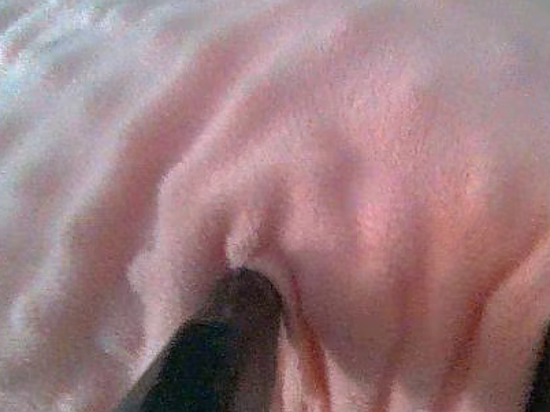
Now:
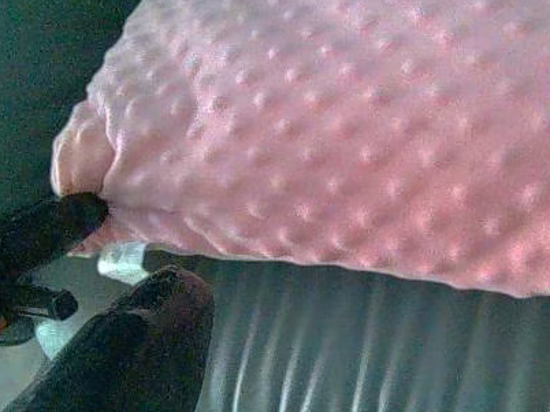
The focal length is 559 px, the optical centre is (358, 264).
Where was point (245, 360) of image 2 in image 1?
out of view
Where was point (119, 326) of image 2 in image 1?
on the gripper
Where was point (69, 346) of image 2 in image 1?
on the gripper
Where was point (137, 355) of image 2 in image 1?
on the gripper
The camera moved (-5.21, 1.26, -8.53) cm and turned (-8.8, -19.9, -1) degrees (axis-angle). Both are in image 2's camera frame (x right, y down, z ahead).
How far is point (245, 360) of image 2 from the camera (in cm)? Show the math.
Match in image 1: out of view, so can't triangulate
Depth by eye ~ 34.8 cm
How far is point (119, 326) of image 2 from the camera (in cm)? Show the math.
Match in image 1: it moves with the camera, so can't triangulate
Depth by eye ~ 7.4 cm
